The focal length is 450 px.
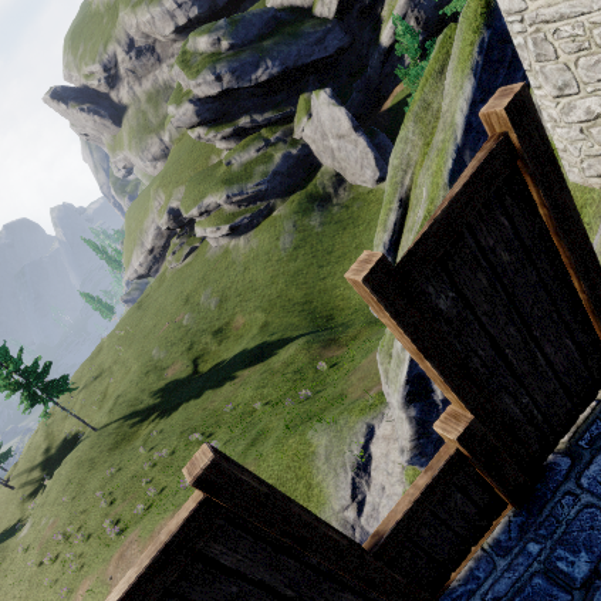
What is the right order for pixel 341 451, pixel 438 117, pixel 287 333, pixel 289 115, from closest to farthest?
pixel 438 117, pixel 341 451, pixel 287 333, pixel 289 115

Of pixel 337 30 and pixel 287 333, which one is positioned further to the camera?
pixel 337 30

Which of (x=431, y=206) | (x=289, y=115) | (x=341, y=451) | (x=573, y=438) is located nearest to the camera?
(x=573, y=438)

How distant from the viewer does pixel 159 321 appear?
1939 inches

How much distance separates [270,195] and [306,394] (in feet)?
93.2

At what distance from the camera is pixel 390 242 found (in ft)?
40.6

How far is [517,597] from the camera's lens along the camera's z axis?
2.57 metres

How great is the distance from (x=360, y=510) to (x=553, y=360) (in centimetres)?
1384

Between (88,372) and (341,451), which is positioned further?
(88,372)

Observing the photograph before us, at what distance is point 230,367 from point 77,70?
6742 cm

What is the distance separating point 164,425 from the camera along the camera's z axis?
110 feet

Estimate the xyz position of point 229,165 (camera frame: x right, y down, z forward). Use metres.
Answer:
(-7.70, -13.77, 48.98)

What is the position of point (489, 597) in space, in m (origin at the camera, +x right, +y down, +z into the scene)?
(1.12, 1.78, 2.65)

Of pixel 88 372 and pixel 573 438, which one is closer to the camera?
pixel 573 438

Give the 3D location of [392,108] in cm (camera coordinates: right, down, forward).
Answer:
(787, -1672, 4411)

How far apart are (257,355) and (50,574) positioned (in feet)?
66.5

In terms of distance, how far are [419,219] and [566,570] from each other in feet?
29.4

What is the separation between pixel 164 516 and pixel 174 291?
34.0 metres

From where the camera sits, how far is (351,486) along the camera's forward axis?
15.5m

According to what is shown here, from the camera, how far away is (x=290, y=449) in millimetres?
18135

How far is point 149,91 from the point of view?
71544 millimetres

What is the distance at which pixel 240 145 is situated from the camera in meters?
49.0

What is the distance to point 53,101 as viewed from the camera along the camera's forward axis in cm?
7524
